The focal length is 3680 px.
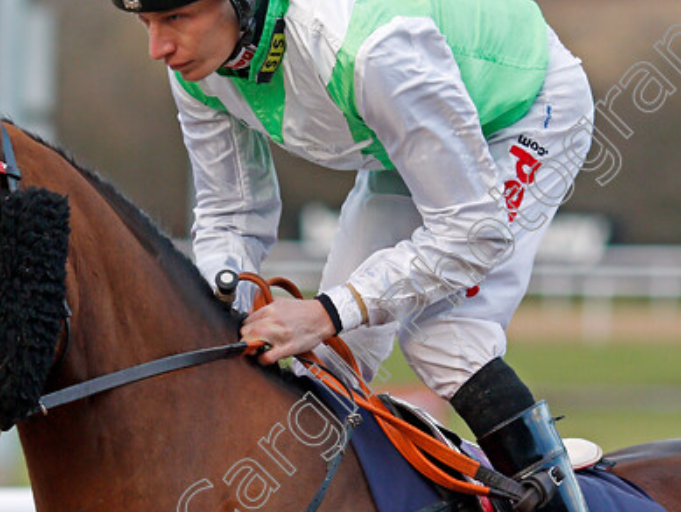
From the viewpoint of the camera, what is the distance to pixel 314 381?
20.3ft

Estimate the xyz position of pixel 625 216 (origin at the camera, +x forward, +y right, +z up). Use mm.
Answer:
(54436, 4197, 578)

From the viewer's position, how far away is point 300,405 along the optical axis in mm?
6060

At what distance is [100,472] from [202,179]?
4.43ft

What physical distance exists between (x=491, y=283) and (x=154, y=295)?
84 cm

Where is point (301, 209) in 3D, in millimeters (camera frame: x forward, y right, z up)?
(52668, -550, 663)

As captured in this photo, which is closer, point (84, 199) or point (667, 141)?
point (84, 199)

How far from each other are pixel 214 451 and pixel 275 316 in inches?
11.8

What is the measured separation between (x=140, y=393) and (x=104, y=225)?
0.90 feet

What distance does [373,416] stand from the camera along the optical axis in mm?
6221

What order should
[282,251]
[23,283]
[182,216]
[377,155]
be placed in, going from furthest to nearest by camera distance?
[182,216]
[282,251]
[377,155]
[23,283]

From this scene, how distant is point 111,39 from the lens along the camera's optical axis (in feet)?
174

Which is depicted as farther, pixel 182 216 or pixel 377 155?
pixel 182 216

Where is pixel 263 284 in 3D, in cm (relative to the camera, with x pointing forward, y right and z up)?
(638, -13, -5)

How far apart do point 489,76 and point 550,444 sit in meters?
0.64

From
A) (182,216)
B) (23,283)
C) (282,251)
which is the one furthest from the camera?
(182,216)

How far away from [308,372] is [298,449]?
0.29m

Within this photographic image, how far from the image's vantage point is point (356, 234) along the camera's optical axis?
670cm

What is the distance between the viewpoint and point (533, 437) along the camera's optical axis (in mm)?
6249

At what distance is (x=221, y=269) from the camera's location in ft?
22.2

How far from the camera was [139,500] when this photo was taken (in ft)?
18.7

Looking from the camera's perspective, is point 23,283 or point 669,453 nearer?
point 23,283

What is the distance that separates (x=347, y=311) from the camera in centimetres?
601
